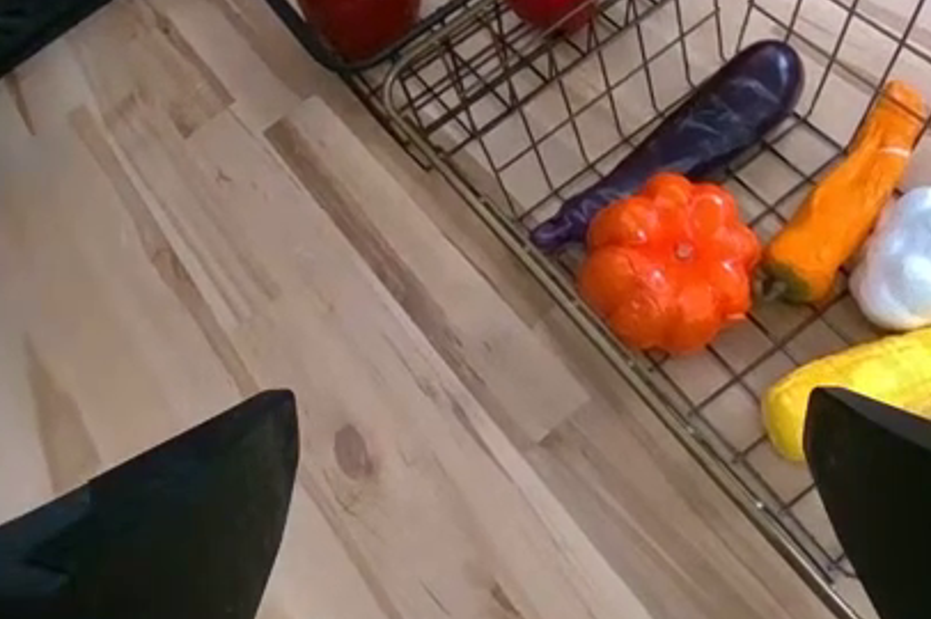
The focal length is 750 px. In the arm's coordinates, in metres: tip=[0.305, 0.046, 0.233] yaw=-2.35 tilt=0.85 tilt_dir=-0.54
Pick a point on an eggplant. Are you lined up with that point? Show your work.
Eggplant: pixel (679, 138)
Spot straight below the gripper: (663, 580)
Gap right in the picture: about 0.031 m
Gap up in the picture: about 0.206 m
Picture right, in the arm's axes = (cos(yaw), sin(yaw)) = (cos(-2.35), sin(-2.35)) = (-0.703, -0.711)
Picture up, in the arm's axes = (-sin(yaw), cos(yaw)) = (0.711, -0.703)
Move = gap right * picture right + gap up * picture up = 0.031 * (-0.703, -0.711) + 0.206 * (0.711, -0.703) = (0.125, -0.167) m
Goal = tip + move = (0.305, 0.046) + (0.125, -0.167) = (0.430, -0.121) m
Distance to move = sqrt(0.125^2 + (-0.167)^2) = 0.209 m
Lined up (within 0.02 m)? 0.209 >= 0.02, so no
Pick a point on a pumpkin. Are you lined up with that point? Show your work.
Pumpkin: pixel (670, 262)
Spot straight below the gripper: (663, 580)
Gap right in the picture: about 0.018 m
Gap up in the picture: about 0.125 m
Picture right, in the arm's axes = (cos(yaw), sin(yaw)) = (cos(-2.35), sin(-2.35)) = (-0.703, -0.711)
Picture up, in the arm's axes = (-sin(yaw), cos(yaw)) = (0.711, -0.703)
Move = gap right * picture right + gap up * picture up = 0.018 * (-0.703, -0.711) + 0.125 * (0.711, -0.703) = (0.076, -0.101) m
Goal = tip + move = (0.305, 0.046) + (0.076, -0.101) = (0.381, -0.055) m
Distance to move = sqrt(0.076^2 + (-0.101)^2) = 0.126 m
Lined up (within 0.02 m)? 0.126 >= 0.02, so no
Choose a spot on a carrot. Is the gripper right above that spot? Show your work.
Carrot: pixel (845, 200)
Spot straight below the gripper: (663, 580)
Gap right in the picture: about 0.100 m
Gap up in the picture: about 0.159 m
Picture right, in the arm's axes = (cos(yaw), sin(yaw)) = (cos(-2.35), sin(-2.35)) = (-0.703, -0.711)
Picture up, in the arm's axes = (-sin(yaw), cos(yaw)) = (0.711, -0.703)
Move = gap right * picture right + gap up * picture up = 0.100 * (-0.703, -0.711) + 0.159 * (0.711, -0.703) = (0.043, -0.183) m
Goal = tip + move = (0.305, 0.046) + (0.043, -0.183) = (0.348, -0.137) m
Distance to move = sqrt(0.043^2 + (-0.183)^2) = 0.188 m
Lined up (within 0.02 m)? 0.188 >= 0.02, so no
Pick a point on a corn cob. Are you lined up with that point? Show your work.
Corn cob: pixel (906, 377)
Spot straight below the gripper: (663, 580)
Gap right in the picture: about 0.107 m
Gap up in the picture: about 0.072 m
Picture right, in the arm's axes = (cos(yaw), sin(yaw)) = (cos(-2.35), sin(-2.35)) = (-0.703, -0.711)
Picture up, in the arm's axes = (-sin(yaw), cos(yaw)) = (0.711, -0.703)
Move = gap right * picture right + gap up * picture up = 0.107 * (-0.703, -0.711) + 0.072 * (0.711, -0.703) = (-0.024, -0.127) m
Goal = tip + move = (0.305, 0.046) + (-0.024, -0.127) = (0.281, -0.081) m
Distance to move = sqrt((-0.024)^2 + (-0.127)^2) = 0.129 m
Lined up (within 0.02 m)? 0.129 >= 0.02, so no
